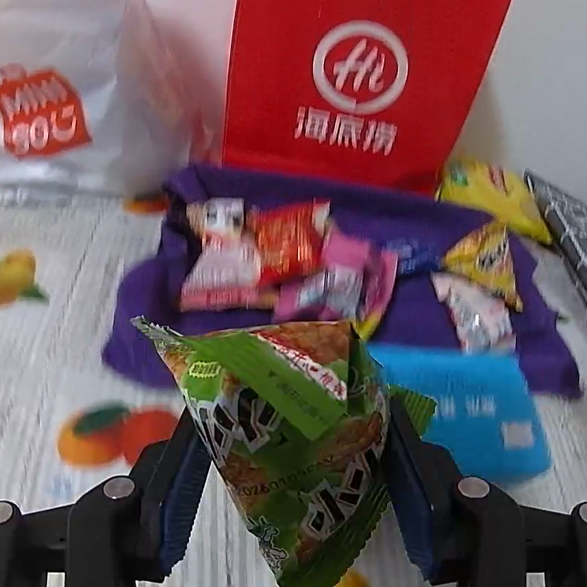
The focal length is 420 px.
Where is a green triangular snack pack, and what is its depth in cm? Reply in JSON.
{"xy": [288, 404], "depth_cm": 8.3}
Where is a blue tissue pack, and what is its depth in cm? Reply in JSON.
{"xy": [485, 419], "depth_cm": 21.5}
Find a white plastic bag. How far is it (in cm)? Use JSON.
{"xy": [55, 85], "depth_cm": 26.8}
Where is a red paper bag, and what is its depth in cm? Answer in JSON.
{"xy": [360, 55], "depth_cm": 31.5}
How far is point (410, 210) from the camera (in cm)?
41.8
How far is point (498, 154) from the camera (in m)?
0.531
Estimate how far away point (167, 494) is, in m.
0.075
